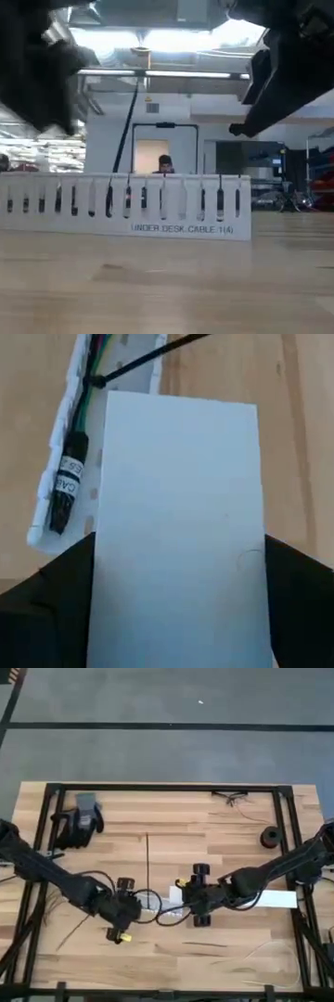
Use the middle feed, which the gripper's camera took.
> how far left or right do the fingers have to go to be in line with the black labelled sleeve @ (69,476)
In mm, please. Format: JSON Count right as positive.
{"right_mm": -61}
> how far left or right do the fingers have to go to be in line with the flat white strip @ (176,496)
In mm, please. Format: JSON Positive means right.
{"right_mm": -4}
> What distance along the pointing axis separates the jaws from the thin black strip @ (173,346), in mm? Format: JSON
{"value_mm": 171}
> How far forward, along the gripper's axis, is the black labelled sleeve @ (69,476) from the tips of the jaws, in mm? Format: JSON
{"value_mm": 81}
